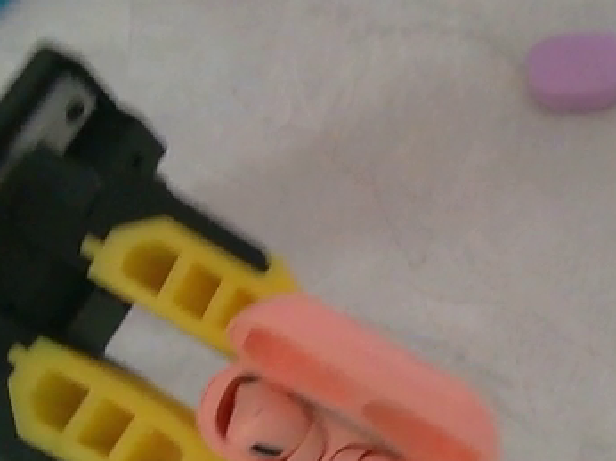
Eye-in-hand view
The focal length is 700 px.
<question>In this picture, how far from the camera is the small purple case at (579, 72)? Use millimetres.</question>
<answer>Looks like 391 mm.</answer>
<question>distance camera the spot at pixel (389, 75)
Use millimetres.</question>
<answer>The spot at pixel (389, 75) sits about 467 mm away.</answer>
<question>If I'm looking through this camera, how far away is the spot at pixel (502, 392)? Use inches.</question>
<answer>Somewhere near 14.3 in.</answer>
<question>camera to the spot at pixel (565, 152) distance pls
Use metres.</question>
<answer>It's roughly 0.402 m from the lens.</answer>
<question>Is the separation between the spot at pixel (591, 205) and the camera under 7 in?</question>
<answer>No.</answer>
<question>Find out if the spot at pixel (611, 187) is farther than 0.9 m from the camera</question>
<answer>No.</answer>
